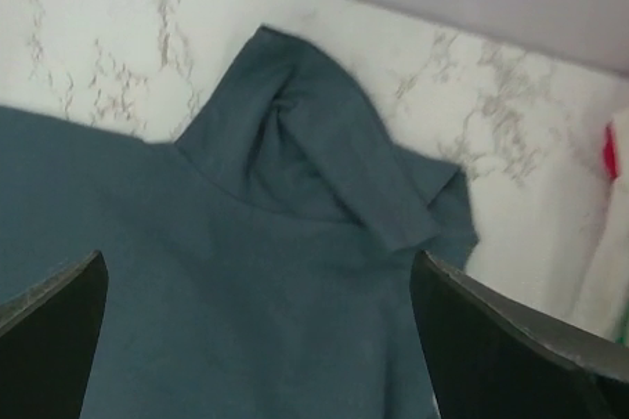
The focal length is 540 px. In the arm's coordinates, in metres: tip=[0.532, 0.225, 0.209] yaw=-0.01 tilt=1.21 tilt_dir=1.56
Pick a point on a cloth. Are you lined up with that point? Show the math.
Cloth: at (259, 393)
Where the gripper would land, going straight down: (260, 337)
Error right in the image: about -0.001 m
Error up in the image: about -0.033 m
Image right, in the arm's axes = (cos(yaw), sin(yaw)) = (cos(-0.01), sin(-0.01)) = (1.000, -0.010)
Image up, in the arm's axes = (-sin(yaw), cos(yaw)) = (0.010, 1.000)
Move = error right * image right + error up * image up = -0.001 * (1.000, -0.010) + (-0.033) * (0.010, 1.000) = (-0.001, -0.033) m
Target = tip + move = (0.532, 0.225) + (-0.001, -0.033) = (0.531, 0.192) m
Length of the move = sqrt((-0.001)^2 + (-0.033)^2) = 0.033 m
Lined up (within 0.02 m)? 0.033 >= 0.02, so no
